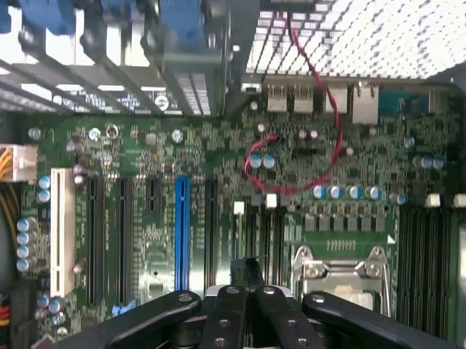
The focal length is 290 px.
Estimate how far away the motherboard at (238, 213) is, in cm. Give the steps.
Real size ≈ 28.0 cm
Edge pixels: (36, 226), (436, 201)
Apparent size = √((436 - 36)² + (226 - 201)²) = 401 px
Depth = focal length · real size / apparent size = 290 · 28.0 / 401 = 20.2 cm
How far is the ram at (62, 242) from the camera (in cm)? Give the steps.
Real size ≈ 8.6 cm
Edge pixels: (62, 168), (62, 297)
Apparent size = 297 - 168 = 129 px
Depth = focal length · real size / apparent size = 290 · 8.6 / 129 = 19.3 cm
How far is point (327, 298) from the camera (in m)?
0.103
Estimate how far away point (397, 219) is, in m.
0.212
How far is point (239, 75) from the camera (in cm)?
17.2
